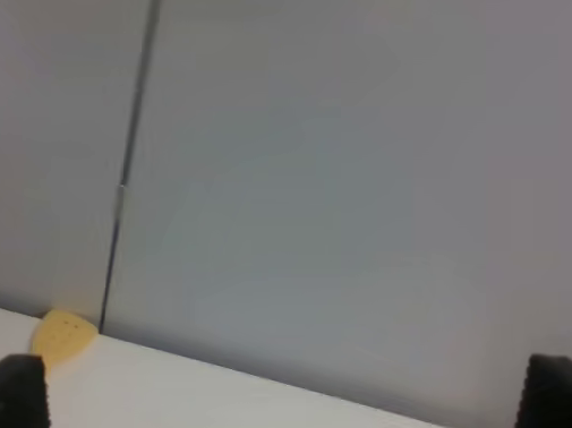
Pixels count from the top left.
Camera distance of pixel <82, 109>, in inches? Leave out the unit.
15.9
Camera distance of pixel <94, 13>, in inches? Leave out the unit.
14.2
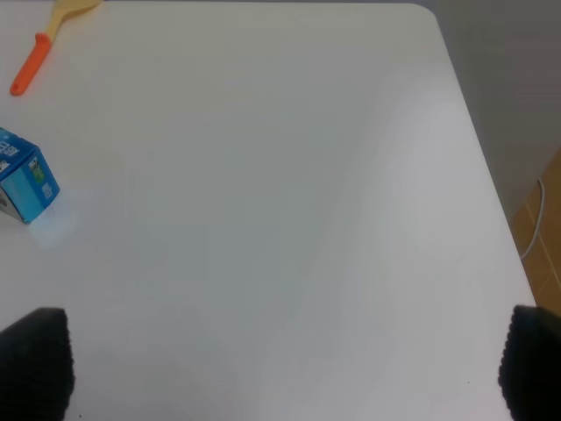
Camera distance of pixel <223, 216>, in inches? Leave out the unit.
17.5
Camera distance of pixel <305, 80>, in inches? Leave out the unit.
21.9
